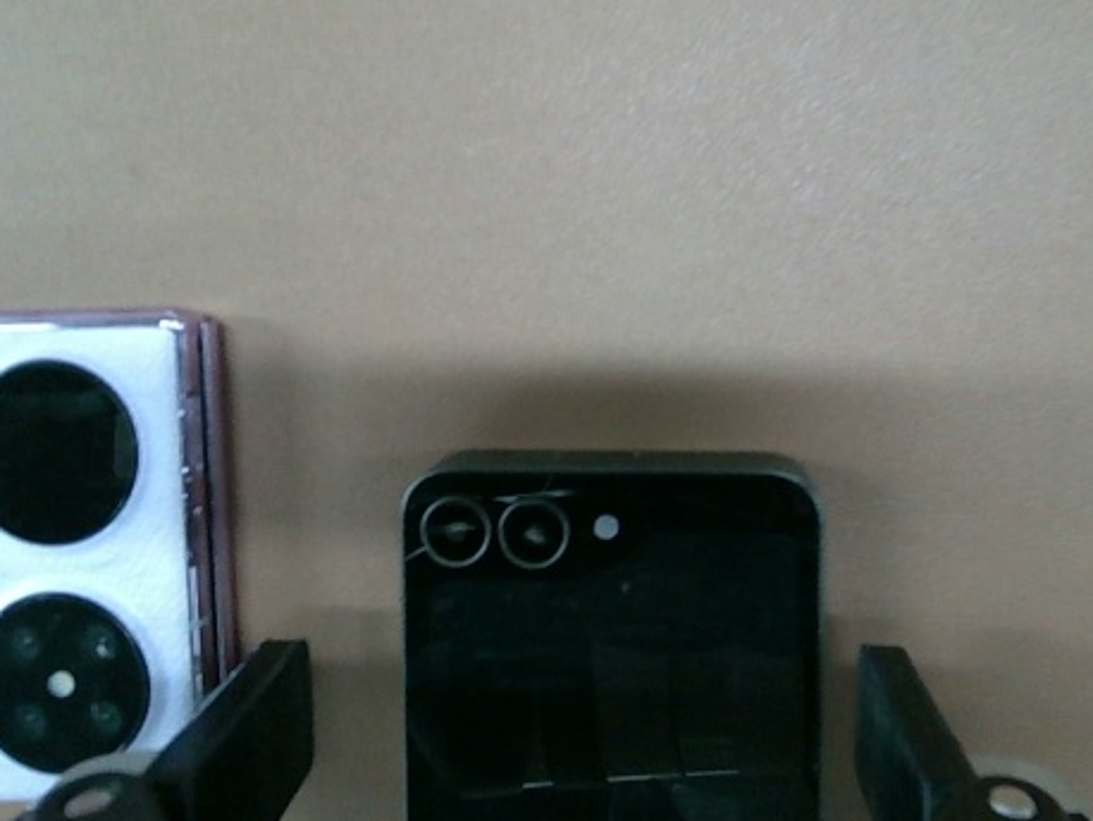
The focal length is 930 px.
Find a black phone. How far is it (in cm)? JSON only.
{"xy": [614, 614], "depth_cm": 15.5}
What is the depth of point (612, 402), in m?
0.168
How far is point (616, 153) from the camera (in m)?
0.166
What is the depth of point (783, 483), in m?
0.153
